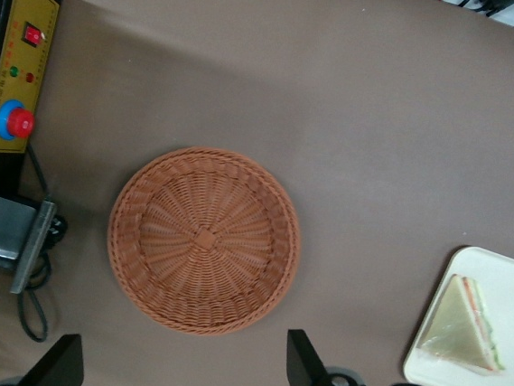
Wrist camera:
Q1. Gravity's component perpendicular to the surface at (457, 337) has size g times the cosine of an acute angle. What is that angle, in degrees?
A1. 87 deg

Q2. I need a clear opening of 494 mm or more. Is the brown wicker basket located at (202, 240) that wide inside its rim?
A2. Nope

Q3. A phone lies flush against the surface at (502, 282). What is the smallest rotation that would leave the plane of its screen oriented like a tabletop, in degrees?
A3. 0 deg

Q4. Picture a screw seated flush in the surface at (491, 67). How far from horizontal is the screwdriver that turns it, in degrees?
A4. 90 deg

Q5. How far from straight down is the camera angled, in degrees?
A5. 6 deg

